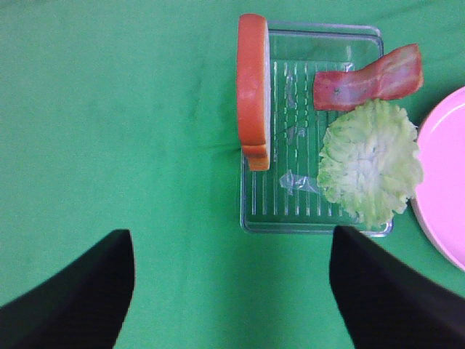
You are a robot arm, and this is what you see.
Is there more horizontal room between the bacon strip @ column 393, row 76 and the left edge of the photo than between it and the right edge?
Yes
If the bacon strip were nudged toward the picture's centre line, which way would it travel, left or right?
Left
